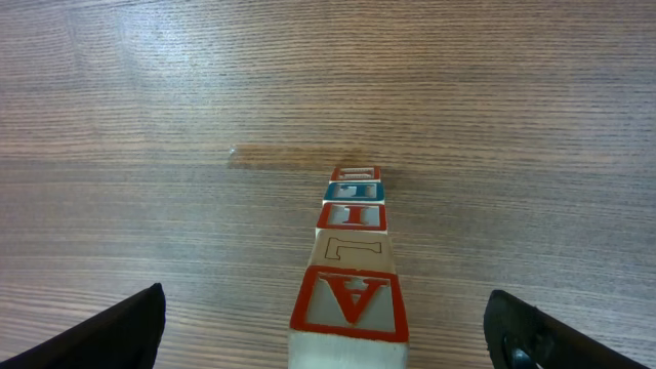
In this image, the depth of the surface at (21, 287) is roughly 29 cm.
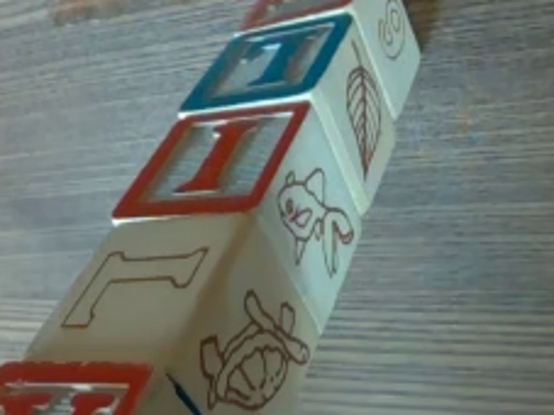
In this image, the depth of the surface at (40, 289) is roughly 33 cm.
